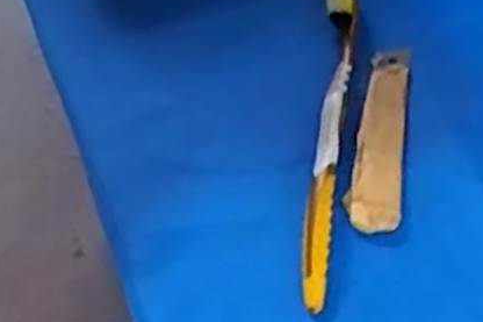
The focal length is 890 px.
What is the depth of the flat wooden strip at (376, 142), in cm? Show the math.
Endpoints: (380, 53), (371, 235)
Real size ≈ 8.8 cm
Size in the image = √((380 - 371)² + (235 - 53)²) = 182 px
Distance = focal length · real size / size in the image = 890 · 8.8 / 182 = 43.0 cm
